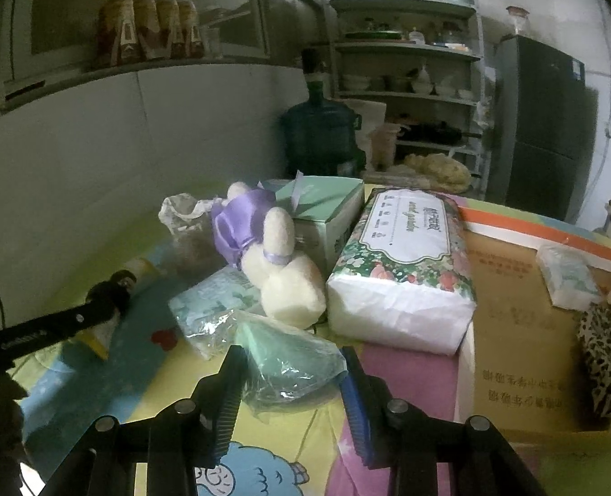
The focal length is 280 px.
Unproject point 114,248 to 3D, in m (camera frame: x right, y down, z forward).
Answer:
(-0.273, -0.007, 0.333)

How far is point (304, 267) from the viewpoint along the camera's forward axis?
0.505 ft

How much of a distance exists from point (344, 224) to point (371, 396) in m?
0.133

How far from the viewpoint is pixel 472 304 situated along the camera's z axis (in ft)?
0.407

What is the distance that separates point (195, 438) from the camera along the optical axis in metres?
0.060

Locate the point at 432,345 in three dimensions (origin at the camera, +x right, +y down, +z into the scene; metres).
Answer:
(0.078, 0.057, 0.148)

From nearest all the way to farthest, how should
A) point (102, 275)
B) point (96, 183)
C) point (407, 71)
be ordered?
point (102, 275) < point (96, 183) < point (407, 71)

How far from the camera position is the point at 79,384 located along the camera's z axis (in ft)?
0.480

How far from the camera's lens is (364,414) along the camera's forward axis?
0.231 ft

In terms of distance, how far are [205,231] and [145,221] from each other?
0.262 metres

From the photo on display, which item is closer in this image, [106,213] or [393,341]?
[393,341]

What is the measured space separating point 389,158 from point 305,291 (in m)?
1.360

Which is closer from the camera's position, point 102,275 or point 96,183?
point 102,275

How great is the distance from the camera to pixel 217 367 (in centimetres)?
16.4

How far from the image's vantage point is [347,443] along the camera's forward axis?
0.117 m

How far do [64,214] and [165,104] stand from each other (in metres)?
0.281

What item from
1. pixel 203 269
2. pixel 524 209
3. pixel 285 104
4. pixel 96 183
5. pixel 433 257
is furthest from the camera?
pixel 524 209

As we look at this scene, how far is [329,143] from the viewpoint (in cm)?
92.1

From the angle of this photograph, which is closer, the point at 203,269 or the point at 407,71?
the point at 203,269

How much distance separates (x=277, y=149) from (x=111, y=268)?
0.759 m

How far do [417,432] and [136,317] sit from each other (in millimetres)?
236

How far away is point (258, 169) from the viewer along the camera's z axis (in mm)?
827

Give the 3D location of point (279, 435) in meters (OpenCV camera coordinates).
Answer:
(-0.013, 0.099, 0.123)
